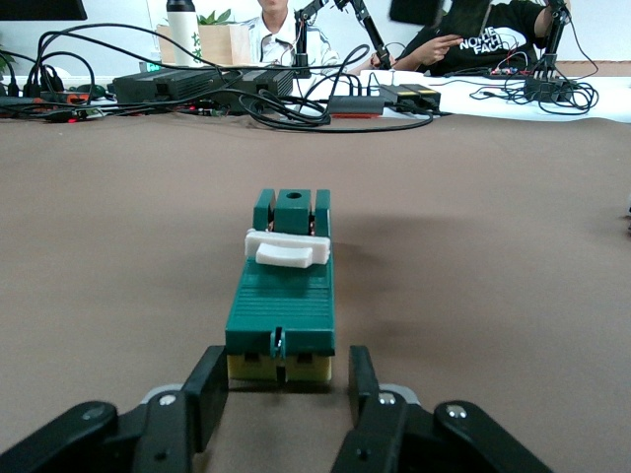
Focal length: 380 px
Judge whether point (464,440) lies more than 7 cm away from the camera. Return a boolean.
True

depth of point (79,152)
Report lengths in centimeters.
Approx. 45.9 cm

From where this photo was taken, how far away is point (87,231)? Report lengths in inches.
Approx. 11.1 in

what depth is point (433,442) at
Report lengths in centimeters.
Approx. 10.4 cm

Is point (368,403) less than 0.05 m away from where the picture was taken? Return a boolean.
False

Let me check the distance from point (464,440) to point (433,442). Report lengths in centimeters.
Approx. 1.1 cm

